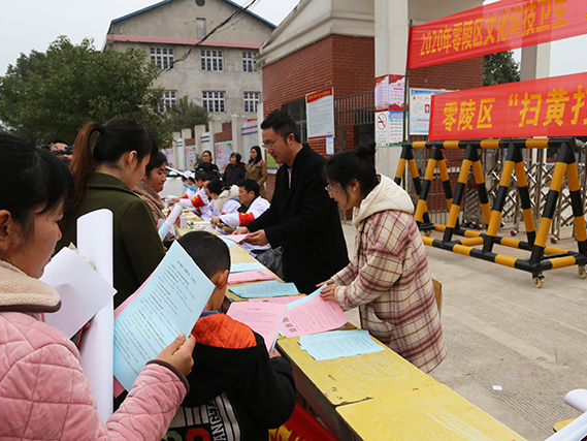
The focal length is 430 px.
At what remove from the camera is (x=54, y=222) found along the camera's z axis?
0.74 meters

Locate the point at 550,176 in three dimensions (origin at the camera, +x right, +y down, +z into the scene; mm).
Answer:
(4243, -733, 7109)

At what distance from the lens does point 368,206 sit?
71.5 inches

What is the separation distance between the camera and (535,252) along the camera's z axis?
4.19 metres

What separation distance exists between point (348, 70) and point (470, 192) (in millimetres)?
3503

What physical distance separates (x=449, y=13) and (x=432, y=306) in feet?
29.1

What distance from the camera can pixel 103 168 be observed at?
1.53 metres

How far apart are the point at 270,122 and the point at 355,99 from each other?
20.3 feet

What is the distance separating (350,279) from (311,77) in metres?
7.97

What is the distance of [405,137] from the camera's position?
6.41 meters

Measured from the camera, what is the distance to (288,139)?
2.69 metres

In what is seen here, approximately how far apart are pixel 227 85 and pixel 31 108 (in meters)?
19.0

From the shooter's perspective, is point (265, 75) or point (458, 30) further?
point (265, 75)

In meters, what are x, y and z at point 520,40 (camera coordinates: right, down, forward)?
(2.30, -1.82, 4.36)

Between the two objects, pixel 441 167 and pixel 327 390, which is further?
pixel 441 167

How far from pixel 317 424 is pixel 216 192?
3.98m

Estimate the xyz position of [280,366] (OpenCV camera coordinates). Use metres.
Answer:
(-0.04, 0.43, 1.26)

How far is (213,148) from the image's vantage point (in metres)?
17.5

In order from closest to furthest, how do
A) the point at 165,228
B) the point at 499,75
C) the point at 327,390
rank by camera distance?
the point at 327,390
the point at 165,228
the point at 499,75

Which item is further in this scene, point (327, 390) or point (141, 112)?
point (141, 112)

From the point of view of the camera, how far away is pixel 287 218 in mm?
2840

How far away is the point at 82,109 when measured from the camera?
11827mm

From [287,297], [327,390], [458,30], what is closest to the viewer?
[327,390]
